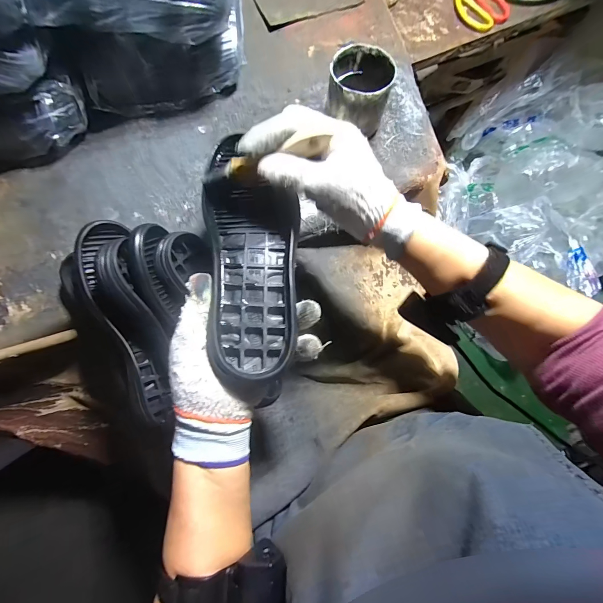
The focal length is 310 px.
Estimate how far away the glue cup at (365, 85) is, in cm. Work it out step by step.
Opposite edges: (372, 44), (346, 120)
Real size ≈ 11.7 cm
Size in the image = √((372 - 346)² + (120 - 44)²) = 80 px
Depth = focal length × real size / size in the image = 310 × 11.7 / 80 = 45.3 cm
